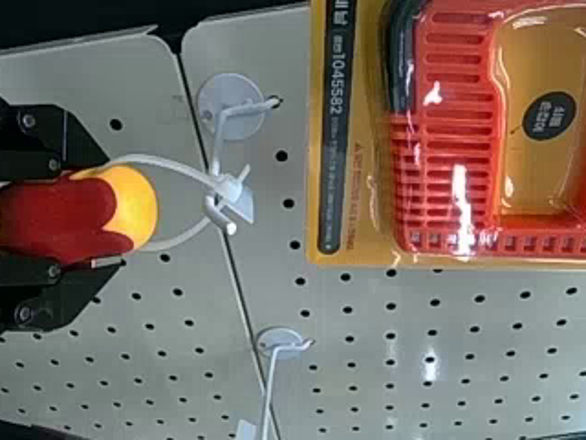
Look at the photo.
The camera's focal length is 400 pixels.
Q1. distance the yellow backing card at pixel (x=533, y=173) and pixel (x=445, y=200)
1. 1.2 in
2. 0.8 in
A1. 1. 1.2 in

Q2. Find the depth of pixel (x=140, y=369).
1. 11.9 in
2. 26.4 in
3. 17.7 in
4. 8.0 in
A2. 1. 11.9 in

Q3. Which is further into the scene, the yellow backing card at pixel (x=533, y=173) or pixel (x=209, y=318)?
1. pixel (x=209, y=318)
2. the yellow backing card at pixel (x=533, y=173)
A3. 1. pixel (x=209, y=318)

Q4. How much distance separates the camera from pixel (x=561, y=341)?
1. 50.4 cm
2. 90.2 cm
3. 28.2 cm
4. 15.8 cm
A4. 3. 28.2 cm

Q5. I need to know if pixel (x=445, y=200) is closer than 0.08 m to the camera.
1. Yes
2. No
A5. 2. No

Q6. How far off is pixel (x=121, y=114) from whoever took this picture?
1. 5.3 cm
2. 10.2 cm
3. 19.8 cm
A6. 3. 19.8 cm

